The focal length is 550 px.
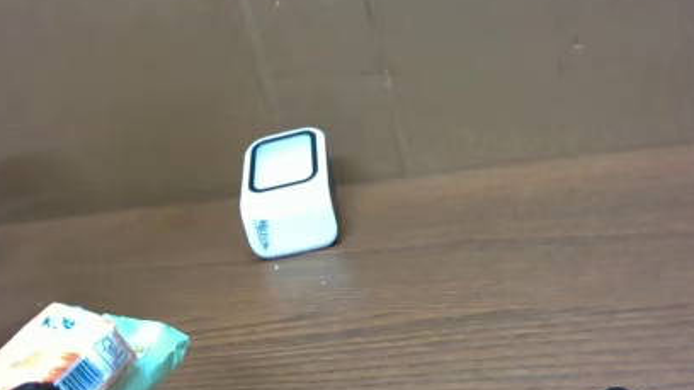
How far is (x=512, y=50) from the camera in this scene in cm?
56.7

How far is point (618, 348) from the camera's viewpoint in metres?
0.339

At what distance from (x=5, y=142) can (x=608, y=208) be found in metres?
0.826

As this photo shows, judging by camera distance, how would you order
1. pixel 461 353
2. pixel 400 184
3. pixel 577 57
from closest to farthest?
pixel 461 353
pixel 577 57
pixel 400 184

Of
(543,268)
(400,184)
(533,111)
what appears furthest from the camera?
(400,184)

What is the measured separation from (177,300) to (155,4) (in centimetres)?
35.8

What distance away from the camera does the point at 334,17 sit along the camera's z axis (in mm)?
601

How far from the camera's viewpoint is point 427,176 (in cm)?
64.4

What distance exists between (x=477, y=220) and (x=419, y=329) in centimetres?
16.2

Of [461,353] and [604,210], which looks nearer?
[461,353]

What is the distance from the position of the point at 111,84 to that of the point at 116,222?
0.190 m

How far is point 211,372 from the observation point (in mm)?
411

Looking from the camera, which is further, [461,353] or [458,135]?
[458,135]

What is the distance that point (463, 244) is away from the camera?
490 mm

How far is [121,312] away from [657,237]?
477mm

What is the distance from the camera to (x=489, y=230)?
0.501 meters

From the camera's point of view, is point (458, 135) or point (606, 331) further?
point (458, 135)

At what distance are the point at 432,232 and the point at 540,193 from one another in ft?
0.375

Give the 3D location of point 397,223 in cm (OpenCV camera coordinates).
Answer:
(5.0, 2.9, 55.7)

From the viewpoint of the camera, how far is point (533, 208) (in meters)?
0.521

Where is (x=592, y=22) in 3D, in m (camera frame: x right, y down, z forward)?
(0.234, -0.164, 0.536)

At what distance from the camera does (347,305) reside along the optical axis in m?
0.449

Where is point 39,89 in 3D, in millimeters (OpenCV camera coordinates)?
(-430, -148, 759)
